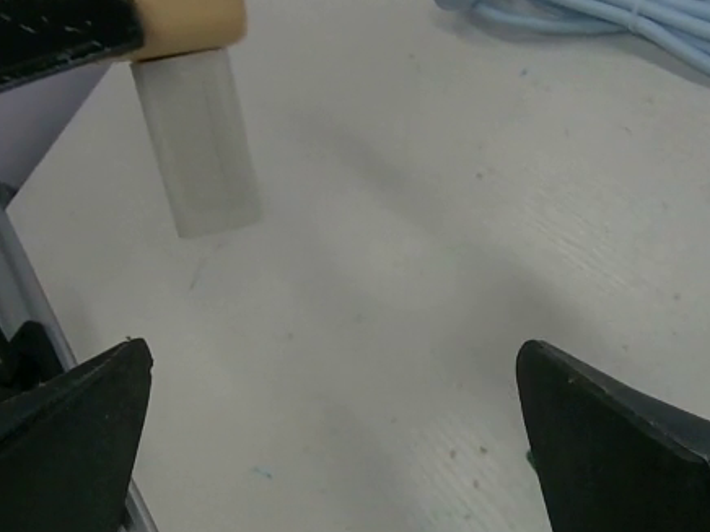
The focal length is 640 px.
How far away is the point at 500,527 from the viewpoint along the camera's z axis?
289mm

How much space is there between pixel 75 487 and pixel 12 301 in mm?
502

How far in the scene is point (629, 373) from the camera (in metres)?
0.283

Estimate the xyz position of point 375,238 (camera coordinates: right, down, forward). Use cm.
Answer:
(1.2, -1.6, 37.4)

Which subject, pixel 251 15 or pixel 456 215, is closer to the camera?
pixel 456 215

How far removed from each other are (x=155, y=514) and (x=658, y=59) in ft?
1.264

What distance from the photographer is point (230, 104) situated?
7.37 inches

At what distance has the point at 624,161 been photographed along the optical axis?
0.314 meters

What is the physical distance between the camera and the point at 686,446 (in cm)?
8.4

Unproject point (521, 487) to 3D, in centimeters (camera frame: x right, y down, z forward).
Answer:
(7.6, 10.1, 29.0)

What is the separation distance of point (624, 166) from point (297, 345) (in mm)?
201

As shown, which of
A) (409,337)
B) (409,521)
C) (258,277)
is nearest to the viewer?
(409,521)

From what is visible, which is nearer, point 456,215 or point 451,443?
point 451,443

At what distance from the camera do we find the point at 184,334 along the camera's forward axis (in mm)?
429

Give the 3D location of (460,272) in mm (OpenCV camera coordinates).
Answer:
(55, 4, 340)

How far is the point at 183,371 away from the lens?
1.375 ft

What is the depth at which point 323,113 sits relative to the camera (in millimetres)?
427

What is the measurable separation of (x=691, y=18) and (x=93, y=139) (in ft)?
1.534

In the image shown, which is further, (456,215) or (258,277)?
(258,277)

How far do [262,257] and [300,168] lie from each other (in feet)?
0.209

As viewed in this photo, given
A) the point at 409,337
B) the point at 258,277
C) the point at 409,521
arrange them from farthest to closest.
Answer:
the point at 258,277
the point at 409,337
the point at 409,521

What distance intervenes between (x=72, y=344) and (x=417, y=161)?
30.4 centimetres

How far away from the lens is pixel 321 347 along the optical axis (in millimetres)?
369
